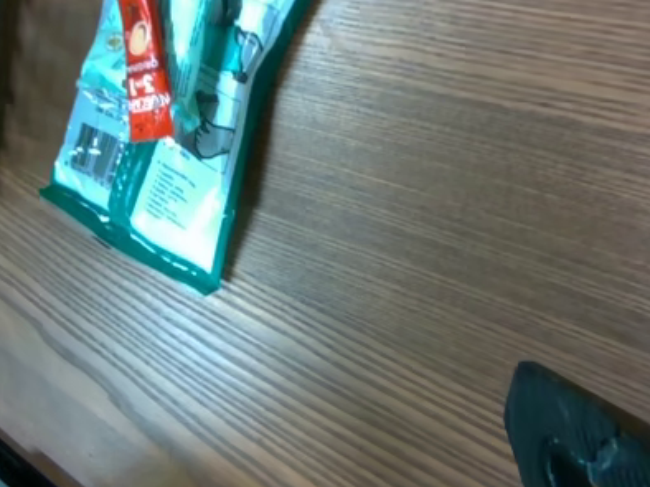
The separation between the fingertips and the package at <149, 192> measures 225mm.
In the camera picture, the vertical way to aim at the red packet is up.
The lateral move that lines the hand up with the red packet is 53mm left.
Moving straight along its axis, the tool tip reaches the level of the red packet after 196mm.
